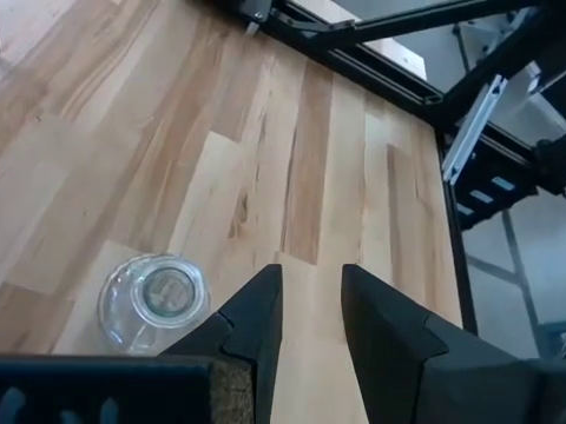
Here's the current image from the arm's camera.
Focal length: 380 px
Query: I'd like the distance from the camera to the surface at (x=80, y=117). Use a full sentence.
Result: In this image, the depth of the surface at (x=80, y=117) is roughly 317mm.
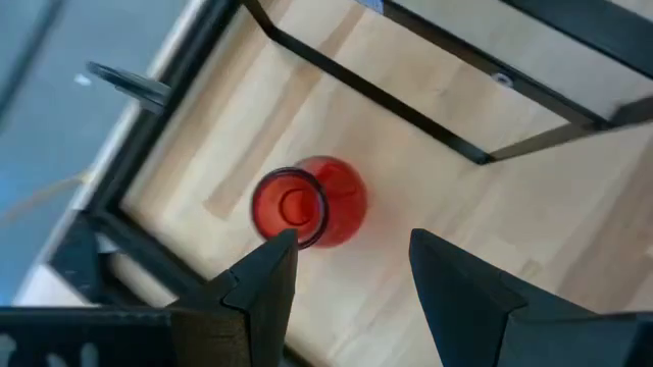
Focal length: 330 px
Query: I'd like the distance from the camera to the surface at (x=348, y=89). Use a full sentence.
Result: In this image, the depth of the surface at (x=348, y=89) is roughly 266mm.
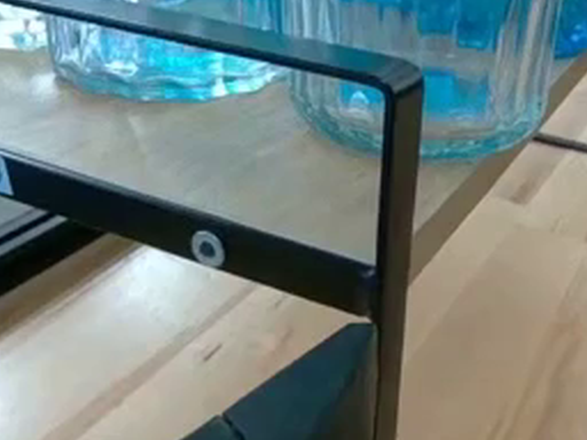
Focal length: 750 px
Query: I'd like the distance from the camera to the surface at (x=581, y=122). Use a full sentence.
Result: In this image, the depth of the surface at (x=581, y=122) is roughly 529mm.
